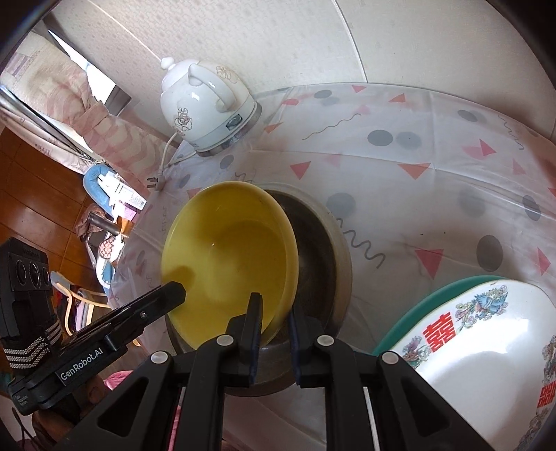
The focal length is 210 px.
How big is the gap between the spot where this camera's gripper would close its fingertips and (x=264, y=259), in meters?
0.04

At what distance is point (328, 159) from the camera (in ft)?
0.75

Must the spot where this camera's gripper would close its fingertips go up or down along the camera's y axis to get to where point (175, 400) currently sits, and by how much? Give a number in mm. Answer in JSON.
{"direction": "down", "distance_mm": 22}

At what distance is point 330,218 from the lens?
0.14m

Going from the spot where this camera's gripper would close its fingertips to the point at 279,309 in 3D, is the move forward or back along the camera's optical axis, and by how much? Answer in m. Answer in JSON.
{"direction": "back", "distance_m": 0.026}

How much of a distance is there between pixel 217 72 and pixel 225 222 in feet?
0.88

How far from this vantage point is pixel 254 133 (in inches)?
12.43

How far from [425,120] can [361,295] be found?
22.9cm

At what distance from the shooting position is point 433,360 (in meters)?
0.09

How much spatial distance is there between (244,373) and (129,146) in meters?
0.61

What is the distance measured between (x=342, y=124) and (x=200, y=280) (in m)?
0.25

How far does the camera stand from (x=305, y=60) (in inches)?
10.30

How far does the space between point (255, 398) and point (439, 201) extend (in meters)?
0.25

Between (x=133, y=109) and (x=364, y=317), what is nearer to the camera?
(x=364, y=317)

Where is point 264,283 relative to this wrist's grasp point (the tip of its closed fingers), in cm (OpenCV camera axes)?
(-0.7, -0.6, 2.5)

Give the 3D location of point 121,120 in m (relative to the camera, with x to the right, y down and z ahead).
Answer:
(-0.440, -0.351, 0.424)

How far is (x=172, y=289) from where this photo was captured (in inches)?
5.72

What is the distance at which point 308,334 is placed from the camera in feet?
0.27

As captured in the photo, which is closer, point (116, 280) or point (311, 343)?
point (311, 343)

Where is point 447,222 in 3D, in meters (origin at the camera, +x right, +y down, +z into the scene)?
(0.153, -0.018, 0.142)

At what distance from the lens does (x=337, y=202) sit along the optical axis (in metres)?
0.20

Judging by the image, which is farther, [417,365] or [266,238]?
[266,238]

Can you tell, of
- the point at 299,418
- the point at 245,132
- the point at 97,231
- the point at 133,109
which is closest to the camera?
the point at 299,418

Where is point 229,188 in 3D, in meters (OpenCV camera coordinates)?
(-0.030, -0.038, 0.143)

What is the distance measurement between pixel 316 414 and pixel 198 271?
0.16 m

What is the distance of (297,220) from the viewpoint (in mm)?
166

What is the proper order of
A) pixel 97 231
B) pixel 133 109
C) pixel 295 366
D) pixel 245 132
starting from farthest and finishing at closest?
pixel 97 231 → pixel 133 109 → pixel 245 132 → pixel 295 366
